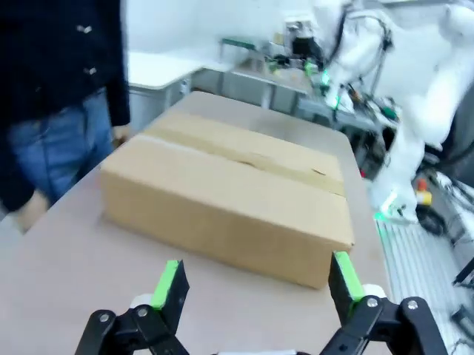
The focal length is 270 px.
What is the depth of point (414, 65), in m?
2.539
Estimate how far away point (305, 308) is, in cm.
34.1
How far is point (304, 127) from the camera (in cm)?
87.8
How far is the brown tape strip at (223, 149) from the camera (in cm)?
46.0
